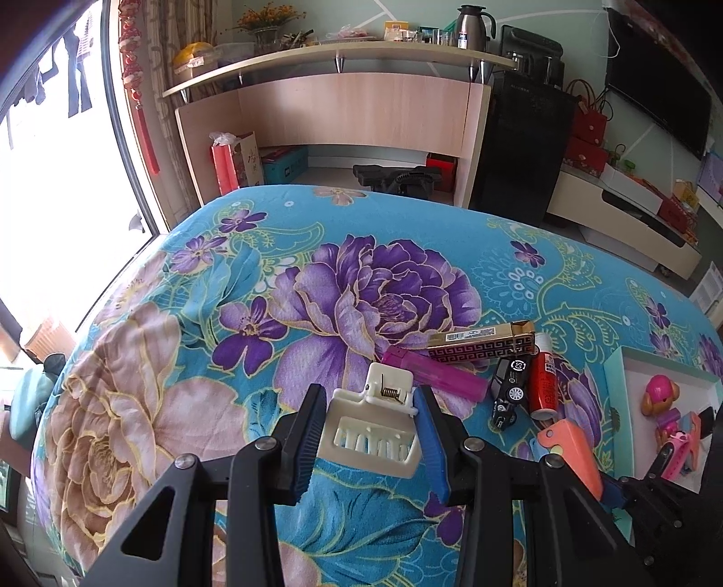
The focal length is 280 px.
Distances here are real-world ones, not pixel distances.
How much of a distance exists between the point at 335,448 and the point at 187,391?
139 mm

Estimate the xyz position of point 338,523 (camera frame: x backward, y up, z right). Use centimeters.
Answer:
(-13.1, -12.1, -1.7)

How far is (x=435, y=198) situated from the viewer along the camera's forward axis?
1.185 m

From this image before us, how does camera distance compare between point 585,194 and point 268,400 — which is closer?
point 268,400

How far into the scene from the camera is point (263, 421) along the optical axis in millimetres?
170

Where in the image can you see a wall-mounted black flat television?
(656, 103)

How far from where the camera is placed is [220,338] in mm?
210

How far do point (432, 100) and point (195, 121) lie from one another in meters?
1.086

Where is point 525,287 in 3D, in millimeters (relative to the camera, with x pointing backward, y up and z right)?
(-253, 32, 164)

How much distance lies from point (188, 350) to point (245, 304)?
0.066m

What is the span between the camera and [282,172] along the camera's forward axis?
1.278 m

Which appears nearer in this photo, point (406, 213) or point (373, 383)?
point (373, 383)

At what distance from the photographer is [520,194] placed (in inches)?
39.58

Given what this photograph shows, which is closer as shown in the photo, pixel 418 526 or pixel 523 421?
pixel 418 526

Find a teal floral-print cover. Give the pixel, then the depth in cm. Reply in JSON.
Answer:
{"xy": [316, 289], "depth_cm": 25.0}

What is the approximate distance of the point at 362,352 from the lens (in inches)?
8.27

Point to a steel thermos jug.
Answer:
(470, 23)

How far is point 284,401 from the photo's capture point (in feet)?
0.599

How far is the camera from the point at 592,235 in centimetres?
107.2

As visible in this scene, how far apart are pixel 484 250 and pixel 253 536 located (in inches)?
12.46
